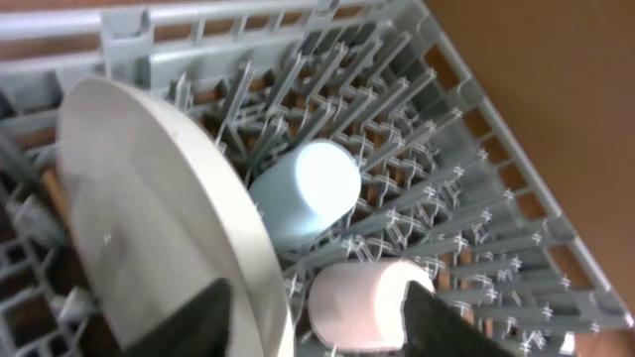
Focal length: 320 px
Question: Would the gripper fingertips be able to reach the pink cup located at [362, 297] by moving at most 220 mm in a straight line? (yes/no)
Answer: yes

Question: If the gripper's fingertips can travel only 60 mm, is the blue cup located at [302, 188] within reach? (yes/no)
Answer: no

